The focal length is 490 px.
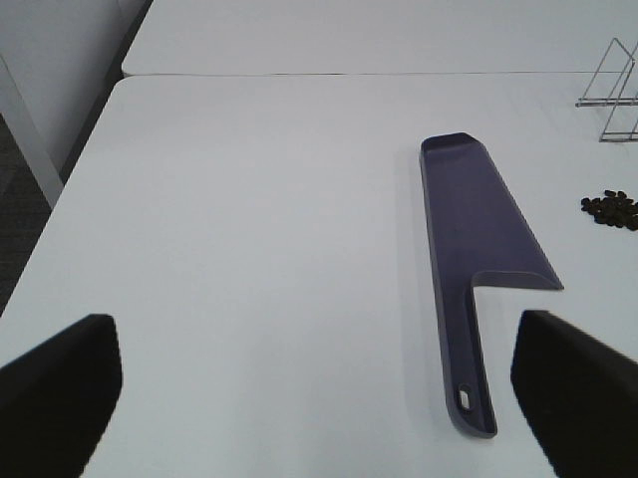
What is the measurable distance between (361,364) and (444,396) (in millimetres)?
65

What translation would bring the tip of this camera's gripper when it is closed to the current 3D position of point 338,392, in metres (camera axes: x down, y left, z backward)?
(0.100, -0.016, -0.250)

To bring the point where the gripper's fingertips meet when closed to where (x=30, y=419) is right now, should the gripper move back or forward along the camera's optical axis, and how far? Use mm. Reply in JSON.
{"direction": "back", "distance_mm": 36}

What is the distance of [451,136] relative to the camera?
54.9 cm

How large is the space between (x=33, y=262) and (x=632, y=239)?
1.831 feet

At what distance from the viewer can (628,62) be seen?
0.66m

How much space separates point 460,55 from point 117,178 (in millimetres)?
477

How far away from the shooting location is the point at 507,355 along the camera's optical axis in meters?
0.39

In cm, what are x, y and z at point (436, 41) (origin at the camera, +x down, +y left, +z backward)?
(-25.2, -17.0, -70.8)

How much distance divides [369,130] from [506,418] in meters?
0.34

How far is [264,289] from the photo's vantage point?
17.00 inches

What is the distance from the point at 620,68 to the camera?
66.5 centimetres

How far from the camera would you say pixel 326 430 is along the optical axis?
35.3cm

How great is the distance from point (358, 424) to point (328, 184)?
0.24 metres

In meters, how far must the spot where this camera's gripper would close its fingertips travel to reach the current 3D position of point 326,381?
0.27

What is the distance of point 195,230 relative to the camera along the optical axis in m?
0.47

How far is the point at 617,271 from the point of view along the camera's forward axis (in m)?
0.45

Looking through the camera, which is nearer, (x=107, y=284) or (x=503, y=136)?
(x=107, y=284)

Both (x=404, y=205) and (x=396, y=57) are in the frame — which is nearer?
(x=404, y=205)

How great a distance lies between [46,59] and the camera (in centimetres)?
55.0

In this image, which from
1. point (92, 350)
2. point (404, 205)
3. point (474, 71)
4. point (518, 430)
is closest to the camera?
point (92, 350)

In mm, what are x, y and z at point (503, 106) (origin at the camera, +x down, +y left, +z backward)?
(-137, -230, -609)

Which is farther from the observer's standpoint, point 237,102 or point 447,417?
point 237,102

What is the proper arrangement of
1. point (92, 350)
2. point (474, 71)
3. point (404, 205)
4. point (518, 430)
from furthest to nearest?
point (474, 71), point (404, 205), point (518, 430), point (92, 350)

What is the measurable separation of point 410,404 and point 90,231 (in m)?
0.33

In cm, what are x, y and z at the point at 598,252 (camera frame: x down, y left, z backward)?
(3.3, -26.2, -46.3)

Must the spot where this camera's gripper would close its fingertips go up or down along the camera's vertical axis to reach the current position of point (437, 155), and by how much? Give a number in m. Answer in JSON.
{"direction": "up", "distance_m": 0.099}
